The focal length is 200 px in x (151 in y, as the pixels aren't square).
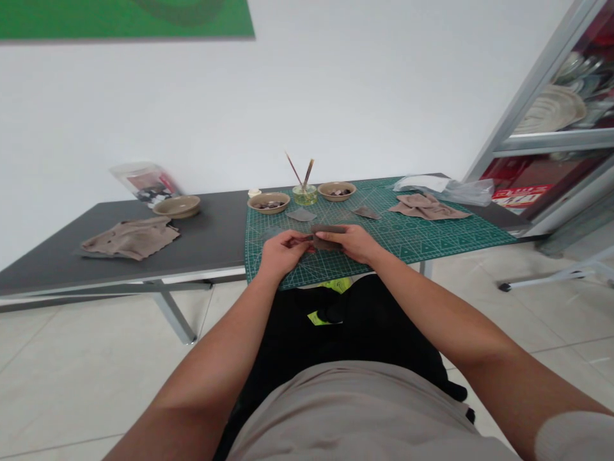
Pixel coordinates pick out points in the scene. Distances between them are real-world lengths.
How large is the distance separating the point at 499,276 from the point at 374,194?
1267mm

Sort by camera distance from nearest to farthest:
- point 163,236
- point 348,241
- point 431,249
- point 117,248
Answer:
point 348,241 < point 431,249 < point 117,248 < point 163,236

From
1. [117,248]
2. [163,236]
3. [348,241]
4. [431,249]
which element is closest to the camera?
[348,241]

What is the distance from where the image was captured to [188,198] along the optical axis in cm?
59.6

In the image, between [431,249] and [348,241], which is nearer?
[348,241]

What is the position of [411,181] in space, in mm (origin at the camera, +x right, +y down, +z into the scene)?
(326, -202, 596)

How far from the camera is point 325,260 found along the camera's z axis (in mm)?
417

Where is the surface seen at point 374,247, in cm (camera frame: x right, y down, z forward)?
(12.5, 4.1, 35.8)

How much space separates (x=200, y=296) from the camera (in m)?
1.171

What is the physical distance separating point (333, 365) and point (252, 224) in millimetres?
421

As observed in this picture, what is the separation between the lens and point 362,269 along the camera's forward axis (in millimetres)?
394

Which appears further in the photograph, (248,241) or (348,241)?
(248,241)

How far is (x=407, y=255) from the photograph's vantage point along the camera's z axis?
40.1 cm

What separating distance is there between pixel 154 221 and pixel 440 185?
82.1 centimetres

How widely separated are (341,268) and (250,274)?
7.24 inches

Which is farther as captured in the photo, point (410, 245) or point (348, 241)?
point (410, 245)

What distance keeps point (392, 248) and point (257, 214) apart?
0.370 m

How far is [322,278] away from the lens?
1.293 ft

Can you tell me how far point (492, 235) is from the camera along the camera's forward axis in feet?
1.373

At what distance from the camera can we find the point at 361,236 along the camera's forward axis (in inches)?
14.57

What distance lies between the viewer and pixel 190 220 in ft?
1.961

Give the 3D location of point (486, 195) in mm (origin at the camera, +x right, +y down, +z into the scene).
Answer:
(507, -131, 518)

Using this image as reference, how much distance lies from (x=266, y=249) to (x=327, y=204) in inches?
11.59
